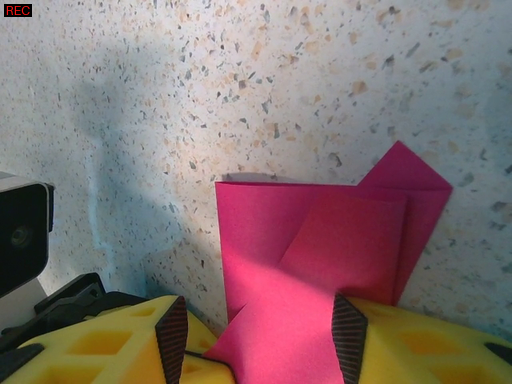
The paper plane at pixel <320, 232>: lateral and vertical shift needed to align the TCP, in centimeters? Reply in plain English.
Adjust 1.7 cm right and 2.3 cm up.
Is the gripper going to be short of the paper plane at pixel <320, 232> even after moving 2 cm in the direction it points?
Nope
